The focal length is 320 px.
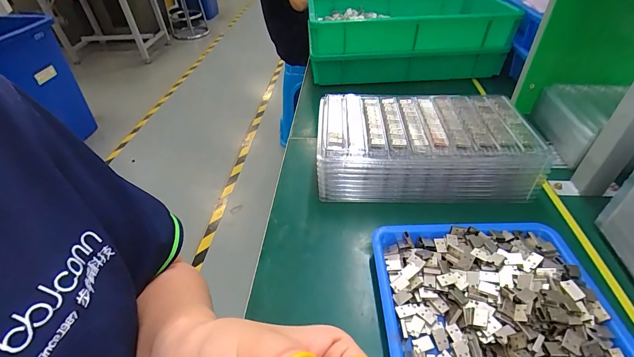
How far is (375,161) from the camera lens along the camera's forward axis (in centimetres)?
41.9

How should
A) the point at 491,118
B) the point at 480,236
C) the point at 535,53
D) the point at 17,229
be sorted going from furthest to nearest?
the point at 535,53 > the point at 491,118 > the point at 480,236 > the point at 17,229

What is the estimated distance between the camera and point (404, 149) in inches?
16.92

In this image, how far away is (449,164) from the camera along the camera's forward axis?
1.347 feet

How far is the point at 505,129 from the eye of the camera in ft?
1.429

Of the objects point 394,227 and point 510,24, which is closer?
point 394,227

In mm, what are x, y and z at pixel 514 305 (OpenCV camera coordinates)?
(187, 121, 307)

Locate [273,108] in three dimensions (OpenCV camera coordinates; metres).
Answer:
(-0.272, -0.444, 2.044)

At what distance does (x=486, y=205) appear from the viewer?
0.445 m

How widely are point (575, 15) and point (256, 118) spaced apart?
1.852 m

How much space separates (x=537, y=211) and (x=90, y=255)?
0.489 meters

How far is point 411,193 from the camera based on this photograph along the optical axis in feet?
1.483

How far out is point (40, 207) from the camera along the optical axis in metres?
0.186

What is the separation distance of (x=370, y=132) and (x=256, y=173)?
5.420 ft

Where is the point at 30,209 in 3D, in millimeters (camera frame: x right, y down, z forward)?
(-160, 17, 180)

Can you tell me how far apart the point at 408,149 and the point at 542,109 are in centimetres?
31.4

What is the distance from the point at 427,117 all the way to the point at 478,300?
264 mm

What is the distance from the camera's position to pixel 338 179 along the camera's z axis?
1.457 feet

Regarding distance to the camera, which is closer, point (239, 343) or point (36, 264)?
point (239, 343)

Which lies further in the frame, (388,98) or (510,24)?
(510,24)

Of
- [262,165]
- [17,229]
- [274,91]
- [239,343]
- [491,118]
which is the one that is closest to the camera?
[239,343]

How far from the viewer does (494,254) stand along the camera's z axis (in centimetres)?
34.7

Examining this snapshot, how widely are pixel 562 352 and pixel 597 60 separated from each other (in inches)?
23.52
